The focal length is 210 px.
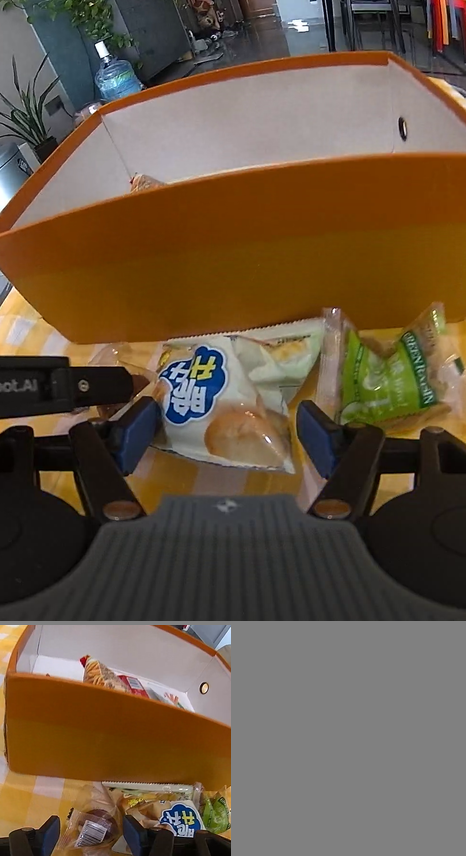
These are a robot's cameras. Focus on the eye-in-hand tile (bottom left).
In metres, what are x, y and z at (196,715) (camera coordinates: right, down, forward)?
(0.058, -0.019, 0.145)

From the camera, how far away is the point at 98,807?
0.15m

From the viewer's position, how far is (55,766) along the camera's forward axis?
18.2 cm

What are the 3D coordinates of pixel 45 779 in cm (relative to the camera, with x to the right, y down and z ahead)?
(-6.8, 3.7, 19.3)

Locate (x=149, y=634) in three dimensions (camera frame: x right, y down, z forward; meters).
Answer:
(0.056, -0.165, 0.298)

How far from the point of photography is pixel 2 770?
0.596 ft

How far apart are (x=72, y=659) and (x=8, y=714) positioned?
0.737ft

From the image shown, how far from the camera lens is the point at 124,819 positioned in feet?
0.42

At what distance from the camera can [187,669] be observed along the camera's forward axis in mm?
355

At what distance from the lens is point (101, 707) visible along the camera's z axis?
131 mm

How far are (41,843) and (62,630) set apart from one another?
0.940 ft

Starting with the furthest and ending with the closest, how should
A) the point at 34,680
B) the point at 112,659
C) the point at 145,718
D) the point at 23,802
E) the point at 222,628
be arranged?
1. the point at 222,628
2. the point at 112,659
3. the point at 23,802
4. the point at 145,718
5. the point at 34,680

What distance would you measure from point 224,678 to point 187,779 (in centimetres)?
19.6

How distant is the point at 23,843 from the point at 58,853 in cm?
9.8

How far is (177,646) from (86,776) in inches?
10.22

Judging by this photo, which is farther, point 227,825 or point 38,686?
point 227,825

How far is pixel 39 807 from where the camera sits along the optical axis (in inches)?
6.90

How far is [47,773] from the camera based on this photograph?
19.0 cm

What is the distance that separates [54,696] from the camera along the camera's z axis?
4.73 inches

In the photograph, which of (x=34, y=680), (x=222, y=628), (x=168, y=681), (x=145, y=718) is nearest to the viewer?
(x=34, y=680)

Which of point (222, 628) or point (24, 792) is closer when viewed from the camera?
point (24, 792)

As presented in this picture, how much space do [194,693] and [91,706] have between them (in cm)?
30.6

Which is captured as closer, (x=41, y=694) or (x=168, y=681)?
(x=41, y=694)
